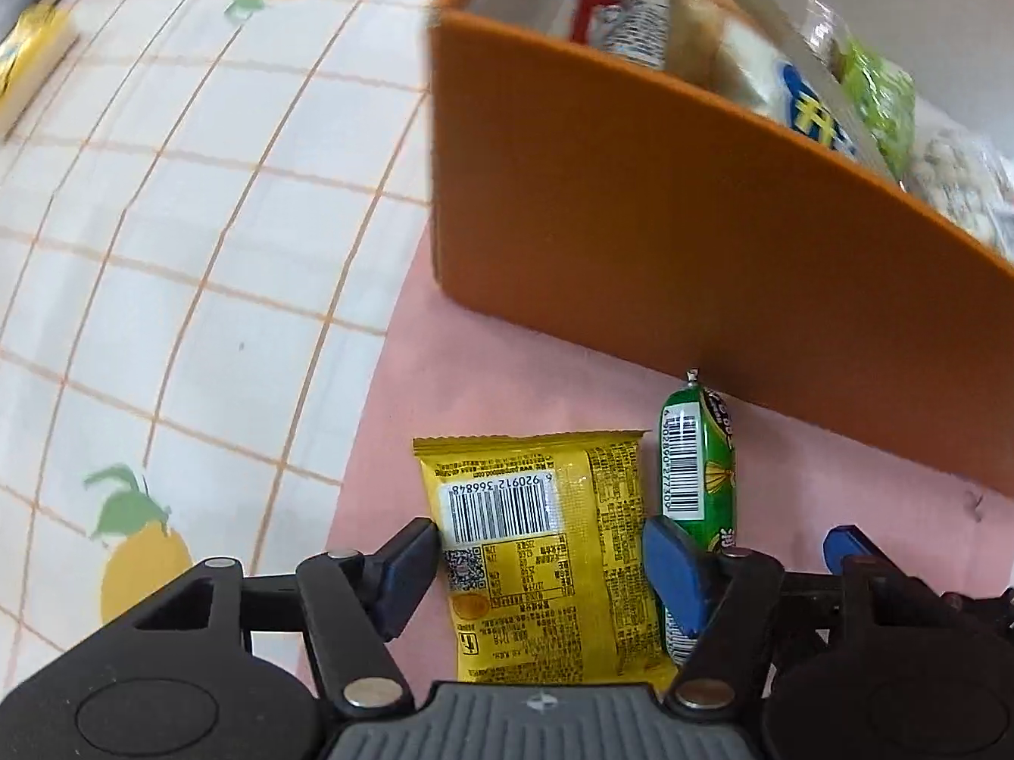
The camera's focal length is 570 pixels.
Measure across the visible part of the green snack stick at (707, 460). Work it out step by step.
True span ≈ 2.4 cm
Edge pixels: (659, 460), (734, 460)
Apparent span = 734 - 659 = 75 px
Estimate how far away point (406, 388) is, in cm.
17.8
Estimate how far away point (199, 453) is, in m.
0.163
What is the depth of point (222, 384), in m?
0.168
